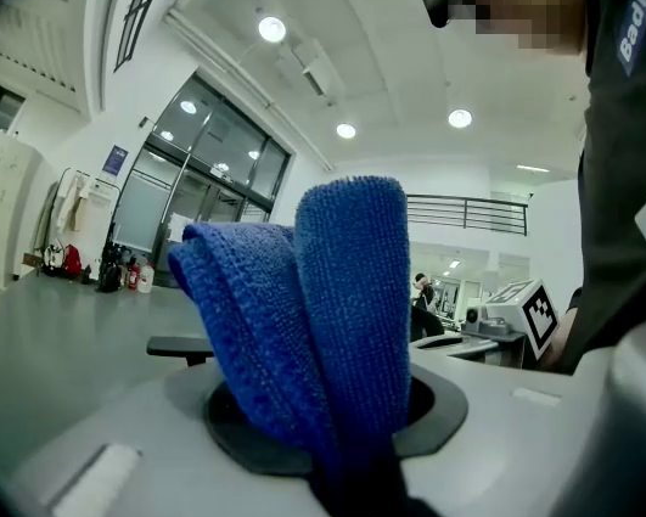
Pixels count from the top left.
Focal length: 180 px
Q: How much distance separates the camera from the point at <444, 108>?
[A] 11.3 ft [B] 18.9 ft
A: [A] 11.3 ft
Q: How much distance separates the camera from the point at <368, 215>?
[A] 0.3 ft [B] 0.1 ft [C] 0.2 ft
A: [A] 0.3 ft
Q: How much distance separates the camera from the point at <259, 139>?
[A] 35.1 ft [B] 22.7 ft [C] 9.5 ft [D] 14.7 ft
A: [D] 14.7 ft
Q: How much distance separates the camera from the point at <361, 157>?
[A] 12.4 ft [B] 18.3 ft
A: [B] 18.3 ft
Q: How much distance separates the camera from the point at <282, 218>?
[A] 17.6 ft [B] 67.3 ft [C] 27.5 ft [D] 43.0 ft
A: [A] 17.6 ft
